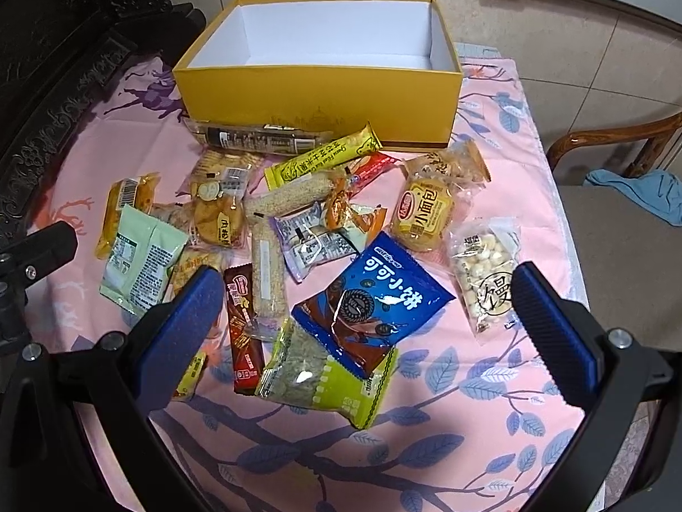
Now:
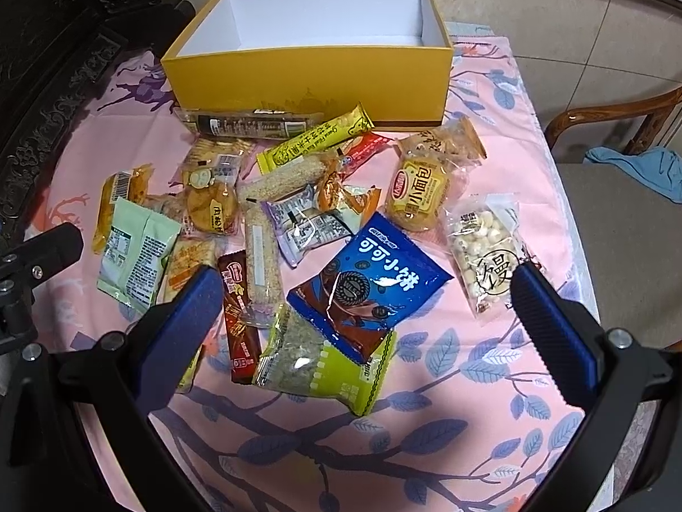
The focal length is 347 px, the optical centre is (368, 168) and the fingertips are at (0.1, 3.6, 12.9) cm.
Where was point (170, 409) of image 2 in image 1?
[170, 415]
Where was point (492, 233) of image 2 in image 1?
[494, 256]
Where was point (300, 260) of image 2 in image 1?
[305, 276]
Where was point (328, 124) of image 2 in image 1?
[337, 142]
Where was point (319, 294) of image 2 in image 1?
[324, 310]
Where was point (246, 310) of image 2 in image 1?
[251, 323]
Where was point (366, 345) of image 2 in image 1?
[368, 361]
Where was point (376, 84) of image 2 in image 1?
[385, 105]
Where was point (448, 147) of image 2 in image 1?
[454, 170]
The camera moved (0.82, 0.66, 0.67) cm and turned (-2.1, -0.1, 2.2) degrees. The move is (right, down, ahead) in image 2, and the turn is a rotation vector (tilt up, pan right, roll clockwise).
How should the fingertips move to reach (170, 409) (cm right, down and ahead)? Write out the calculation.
Match in image 1: (170, 415)
Lens distortion: too large to triangulate
Estimated depth ~ 21.6 cm
Right of the camera ~ -17.8 cm
Down from the camera ~ 21.7 cm
Offset = (right, down, depth) - fingertips = (-17.8, 21.7, 21.6) - (0.1, 3.6, 12.9) = (-17.9, 18.1, 8.7) cm
Between the fingers? no
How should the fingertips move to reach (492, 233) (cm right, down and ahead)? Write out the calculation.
Match in image 1: (494, 256)
Lens distortion: small
Corrected for the turn = (494, 256) rotated by (2.1, 0.1, -2.2) degrees = (497, 238)
Parallax in x = 497 - 492 = 5 px, too small to triangulate
Estimated depth ~ 29.3 cm
Right of the camera ~ 11.1 cm
Down from the camera ~ 5.9 cm
Offset = (right, down, depth) - fingertips = (11.1, 5.9, 29.3) - (0.1, 3.6, 12.9) = (11.0, 2.3, 16.4) cm
Between the fingers? no
